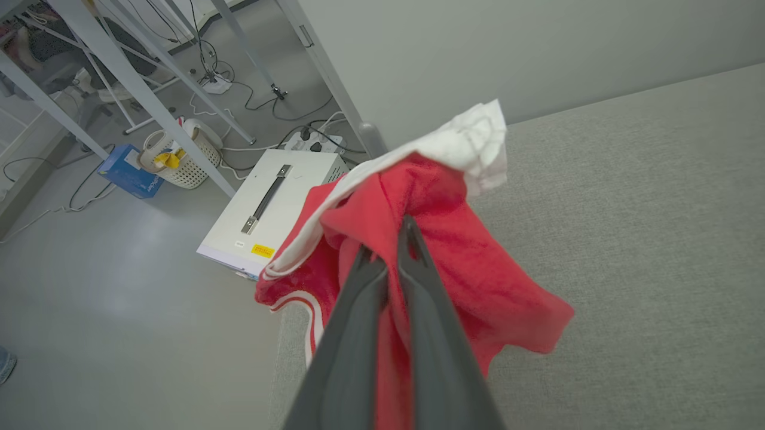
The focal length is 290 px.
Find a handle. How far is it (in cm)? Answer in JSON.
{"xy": [270, 196], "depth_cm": 64.3}
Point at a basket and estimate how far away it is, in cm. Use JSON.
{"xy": [178, 161], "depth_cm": 91.8}
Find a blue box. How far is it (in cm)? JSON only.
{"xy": [129, 173], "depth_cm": 100.6}
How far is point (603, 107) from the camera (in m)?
0.28
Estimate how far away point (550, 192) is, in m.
0.25
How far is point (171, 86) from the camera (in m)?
1.67
